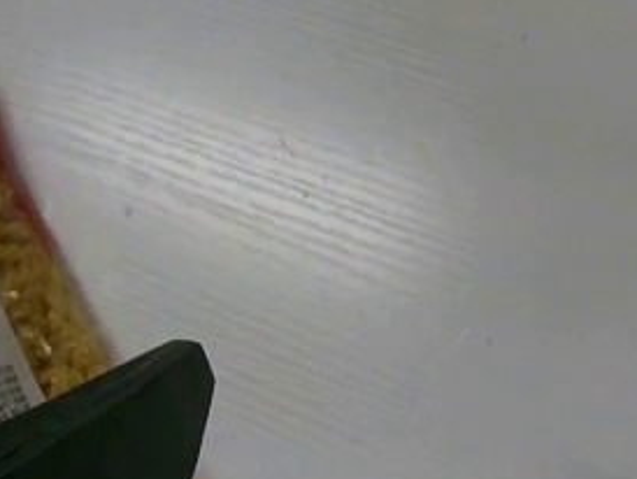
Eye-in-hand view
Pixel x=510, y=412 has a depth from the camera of 0.347 meters.
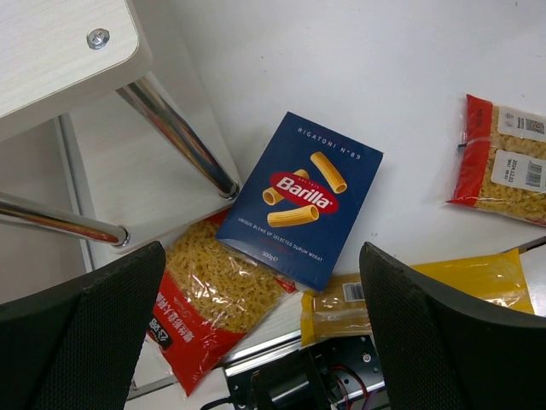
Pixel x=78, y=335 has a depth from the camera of 0.082 meters.
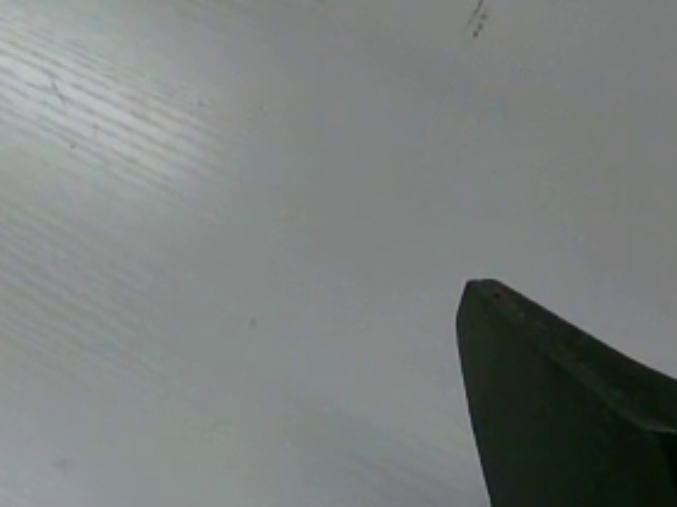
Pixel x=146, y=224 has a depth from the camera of 0.350 meters.
